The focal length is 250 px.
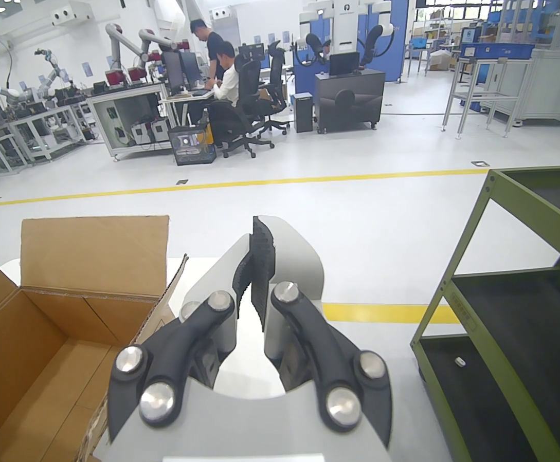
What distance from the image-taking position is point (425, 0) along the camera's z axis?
4532 millimetres

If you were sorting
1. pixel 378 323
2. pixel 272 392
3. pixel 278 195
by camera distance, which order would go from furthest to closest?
pixel 278 195 → pixel 378 323 → pixel 272 392

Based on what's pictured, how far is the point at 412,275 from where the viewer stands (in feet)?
4.44

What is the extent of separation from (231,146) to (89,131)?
309.5cm

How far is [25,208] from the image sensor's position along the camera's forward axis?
2.30 metres

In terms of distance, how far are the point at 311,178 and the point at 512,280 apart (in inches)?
70.22

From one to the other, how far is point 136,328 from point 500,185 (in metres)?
0.76

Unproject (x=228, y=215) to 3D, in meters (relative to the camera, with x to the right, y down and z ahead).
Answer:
(-0.433, -0.119, 1.954)

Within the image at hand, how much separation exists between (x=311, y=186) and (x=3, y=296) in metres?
2.08

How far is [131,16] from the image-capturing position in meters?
3.95

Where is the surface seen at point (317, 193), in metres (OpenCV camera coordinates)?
(0.291, -0.303, 2.130)

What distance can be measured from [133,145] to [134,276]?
368.0cm

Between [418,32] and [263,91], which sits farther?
[418,32]

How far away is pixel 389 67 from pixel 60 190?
5.76 m

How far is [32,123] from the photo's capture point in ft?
10.85

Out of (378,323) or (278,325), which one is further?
(378,323)

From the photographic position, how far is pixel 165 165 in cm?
297.8

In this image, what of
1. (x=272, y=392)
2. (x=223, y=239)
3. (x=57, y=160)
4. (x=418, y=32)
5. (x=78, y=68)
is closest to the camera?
(x=272, y=392)

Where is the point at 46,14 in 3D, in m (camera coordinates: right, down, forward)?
(-4.222, -4.000, 3.758)

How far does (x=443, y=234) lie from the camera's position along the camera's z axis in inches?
63.17

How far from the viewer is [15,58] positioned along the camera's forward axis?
399.8 centimetres

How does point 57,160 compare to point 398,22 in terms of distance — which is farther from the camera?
point 398,22

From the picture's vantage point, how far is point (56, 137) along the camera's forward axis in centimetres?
376.4
